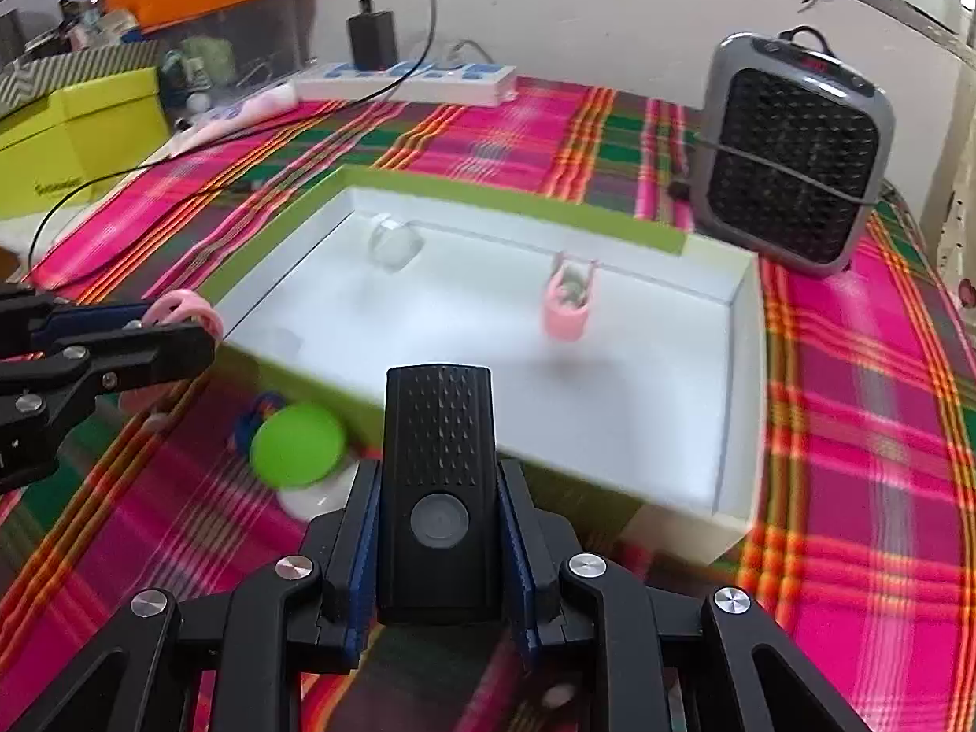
how wide the black remote near [438, 490] is?
2.6 cm.
What's the distance from my viewpoint to the black remote near [438, 490]?
10.5 cm.
